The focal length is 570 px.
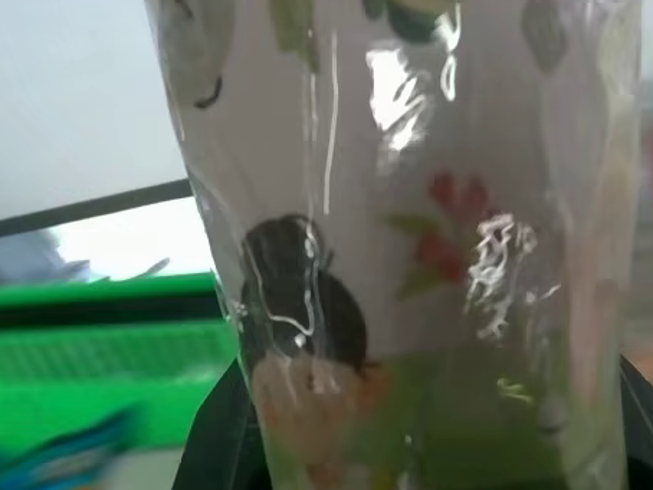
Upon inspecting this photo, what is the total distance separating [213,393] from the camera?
7.4cm

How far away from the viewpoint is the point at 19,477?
0.306 metres

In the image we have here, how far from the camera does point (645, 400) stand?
0.230ft

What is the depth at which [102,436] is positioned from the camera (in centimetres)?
31.2
